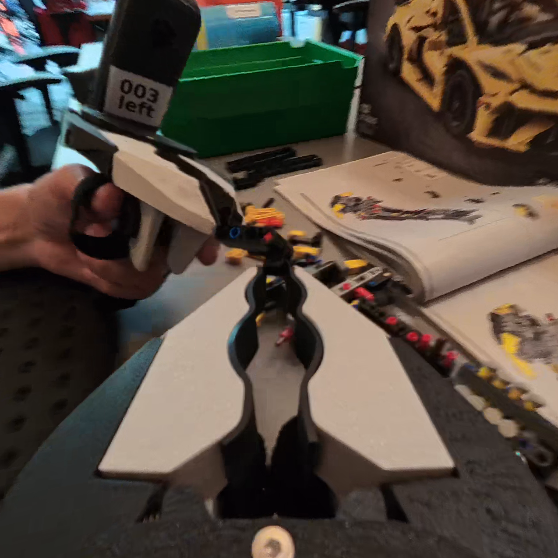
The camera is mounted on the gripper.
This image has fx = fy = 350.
Operator: Determine whether the green bin located at (259, 91) is positioned farther from the camera than the surface at (505, 414). Reply YES or NO.
Robot: YES
Operator: Estimate the true distance between the surface at (100, 443) and the green bin located at (259, 91). [m] Answer in a sentence.
Robot: From the surface at (100, 443) to the green bin located at (259, 91) it is 0.512 m.
Operator: From the camera, how far is the surface at (548, 147), in m? Answer in a sentence.
Robot: The camera sees the surface at (548, 147) at a depth of 0.365 m.
Operator: Depth-wise, which is further back, the surface at (5, 274) or the surface at (100, 443)? Answer in a sentence.
Robot: From the camera's viewpoint, the farther of the surface at (5, 274) and the surface at (100, 443) is the surface at (5, 274).
